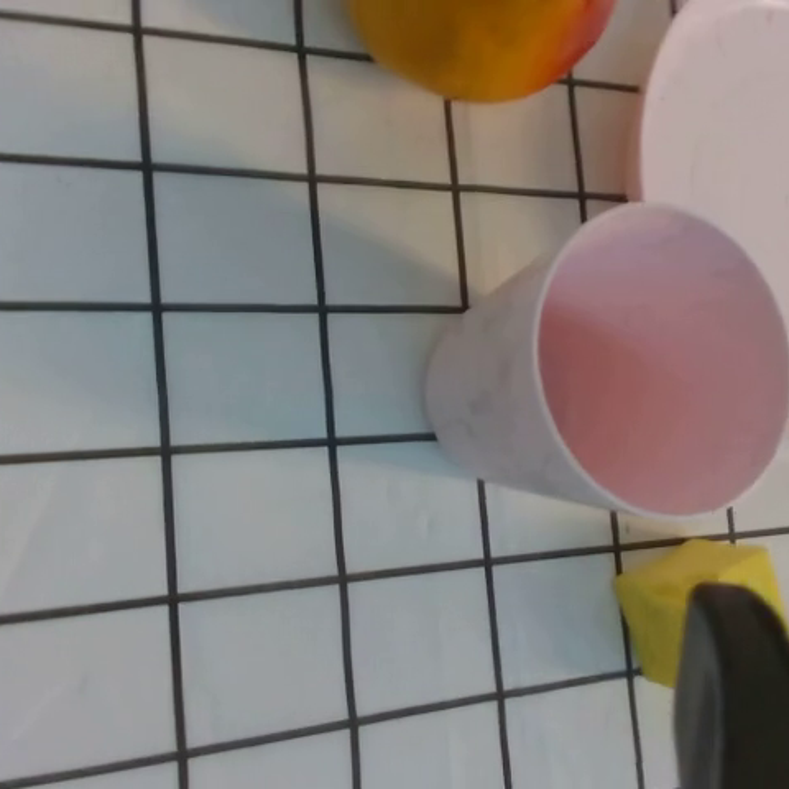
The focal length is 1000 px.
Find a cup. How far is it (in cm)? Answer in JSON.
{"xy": [617, 378], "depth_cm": 30.0}
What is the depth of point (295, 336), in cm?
28.8
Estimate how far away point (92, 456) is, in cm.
26.1
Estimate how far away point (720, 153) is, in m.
0.358
